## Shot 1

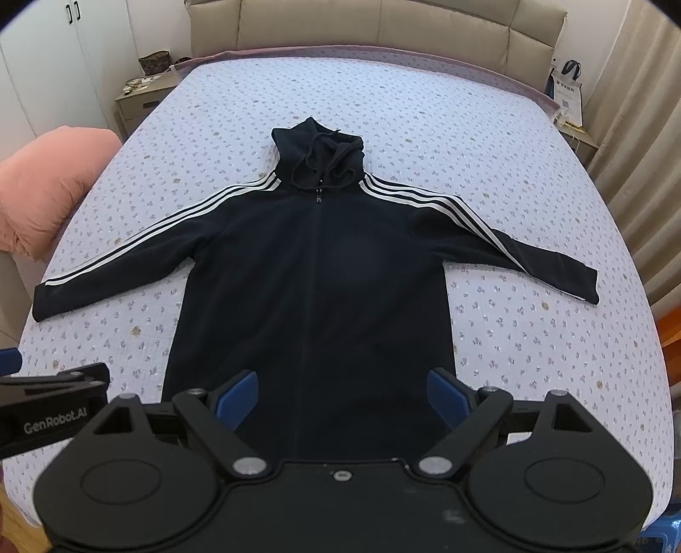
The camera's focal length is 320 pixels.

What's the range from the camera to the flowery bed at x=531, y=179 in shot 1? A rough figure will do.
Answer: Approx. 0.84 m.
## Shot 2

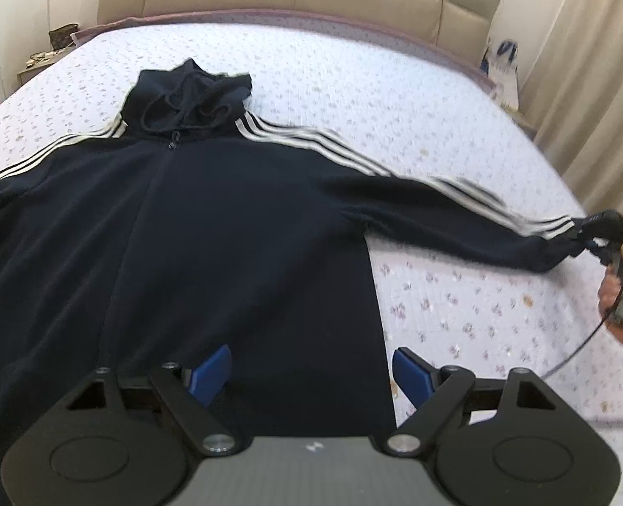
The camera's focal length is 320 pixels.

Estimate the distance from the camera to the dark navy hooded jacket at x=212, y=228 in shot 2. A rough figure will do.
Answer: Approx. 0.33 m.
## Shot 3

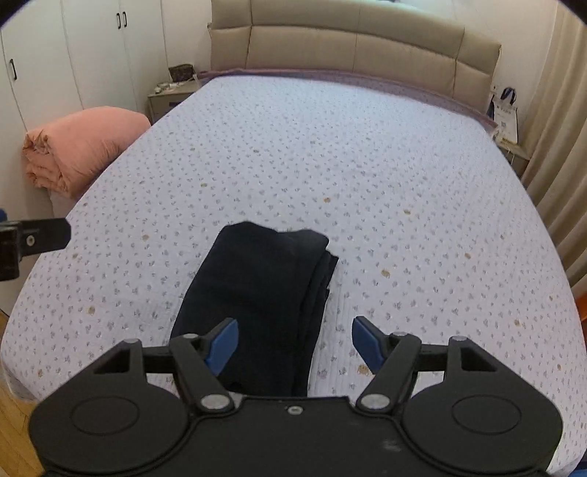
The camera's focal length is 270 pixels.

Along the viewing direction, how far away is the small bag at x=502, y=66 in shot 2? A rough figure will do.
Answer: Approx. 1.45 m.
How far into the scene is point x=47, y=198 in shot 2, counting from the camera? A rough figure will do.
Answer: Approx. 0.31 m.
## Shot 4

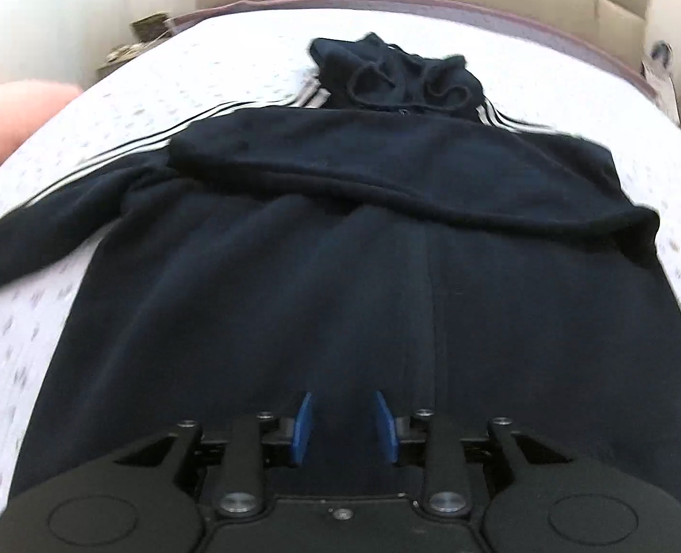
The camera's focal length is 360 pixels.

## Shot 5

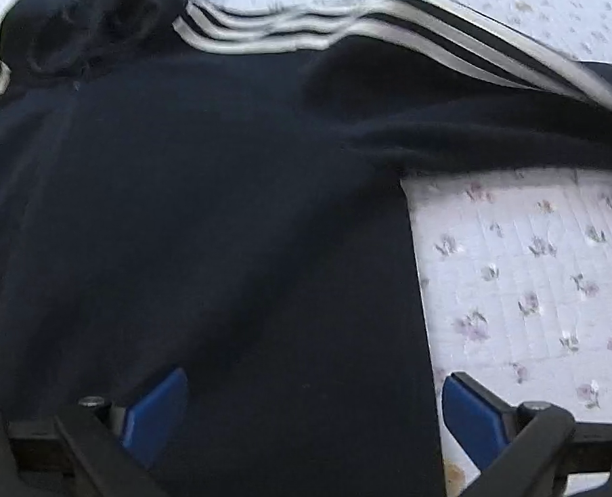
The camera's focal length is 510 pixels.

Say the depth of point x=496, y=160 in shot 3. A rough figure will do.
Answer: Approx. 1.07 m.
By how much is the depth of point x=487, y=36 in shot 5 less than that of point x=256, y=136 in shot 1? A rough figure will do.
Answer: 0.50 m.
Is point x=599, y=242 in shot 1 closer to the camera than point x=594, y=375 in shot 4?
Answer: No.
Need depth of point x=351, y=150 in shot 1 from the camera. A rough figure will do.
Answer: Approx. 0.73 m.
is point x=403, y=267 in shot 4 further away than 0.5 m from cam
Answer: No.
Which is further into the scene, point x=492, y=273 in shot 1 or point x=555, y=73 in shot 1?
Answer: Point x=555, y=73 in shot 1.
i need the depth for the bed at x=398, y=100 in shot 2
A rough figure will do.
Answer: Approx. 0.74 m.
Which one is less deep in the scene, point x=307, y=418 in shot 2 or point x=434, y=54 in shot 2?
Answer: Point x=307, y=418 in shot 2.
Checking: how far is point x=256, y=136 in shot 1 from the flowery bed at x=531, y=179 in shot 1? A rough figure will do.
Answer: Approx. 0.88 m.
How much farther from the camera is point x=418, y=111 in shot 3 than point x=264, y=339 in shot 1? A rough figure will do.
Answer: 0.75 m.
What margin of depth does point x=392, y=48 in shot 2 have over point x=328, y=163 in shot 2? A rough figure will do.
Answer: Approx. 0.76 m.
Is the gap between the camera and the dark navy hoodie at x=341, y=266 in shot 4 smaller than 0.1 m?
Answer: No.
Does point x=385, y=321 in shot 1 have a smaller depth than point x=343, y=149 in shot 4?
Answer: No.
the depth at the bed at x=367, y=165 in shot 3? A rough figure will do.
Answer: Approx. 0.88 m.
